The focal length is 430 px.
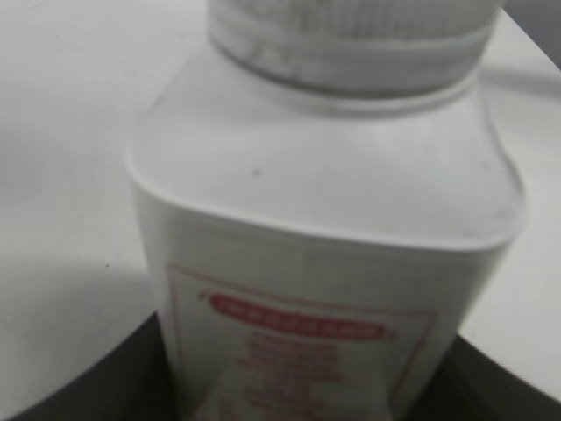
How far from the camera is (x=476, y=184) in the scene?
214 millimetres

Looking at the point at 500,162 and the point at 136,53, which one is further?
the point at 136,53

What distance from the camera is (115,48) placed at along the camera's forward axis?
0.895 ft

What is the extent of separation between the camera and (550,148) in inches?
10.15

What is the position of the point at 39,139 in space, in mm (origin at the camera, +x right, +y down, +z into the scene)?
(-109, -26, 197)

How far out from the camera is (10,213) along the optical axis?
0.162 meters

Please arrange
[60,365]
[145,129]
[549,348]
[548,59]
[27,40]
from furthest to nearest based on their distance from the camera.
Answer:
[548,59]
[27,40]
[145,129]
[549,348]
[60,365]

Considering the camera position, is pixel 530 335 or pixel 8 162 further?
pixel 8 162

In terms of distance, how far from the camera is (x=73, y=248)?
0.155 meters

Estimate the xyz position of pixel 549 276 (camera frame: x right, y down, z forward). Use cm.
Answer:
(11.1, 3.3, 17.9)

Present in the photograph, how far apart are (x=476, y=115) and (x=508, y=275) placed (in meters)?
0.127

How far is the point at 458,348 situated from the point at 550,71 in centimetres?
34.8

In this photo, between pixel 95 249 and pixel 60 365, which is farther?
pixel 95 249

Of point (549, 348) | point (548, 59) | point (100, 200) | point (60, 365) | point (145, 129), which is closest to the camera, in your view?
point (60, 365)

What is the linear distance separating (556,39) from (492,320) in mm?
519

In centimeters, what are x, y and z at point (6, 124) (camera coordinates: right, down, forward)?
(-12.7, -3.3, 20.1)

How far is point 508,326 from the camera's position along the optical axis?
158mm

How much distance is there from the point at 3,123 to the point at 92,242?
8.9 centimetres

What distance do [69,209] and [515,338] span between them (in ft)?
0.563

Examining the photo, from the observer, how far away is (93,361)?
0.126m

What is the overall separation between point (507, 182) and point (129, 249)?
18.3 centimetres

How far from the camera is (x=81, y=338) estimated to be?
131 mm

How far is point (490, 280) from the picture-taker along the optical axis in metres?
0.170
